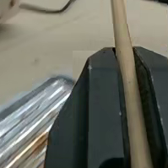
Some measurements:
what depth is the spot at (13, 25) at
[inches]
Roughly 20.3 in.
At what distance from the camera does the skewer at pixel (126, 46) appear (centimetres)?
Roughly 9.3 cm.
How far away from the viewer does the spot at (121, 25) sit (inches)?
Roughly 4.1 in.
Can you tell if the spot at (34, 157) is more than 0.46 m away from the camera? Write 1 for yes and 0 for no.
0
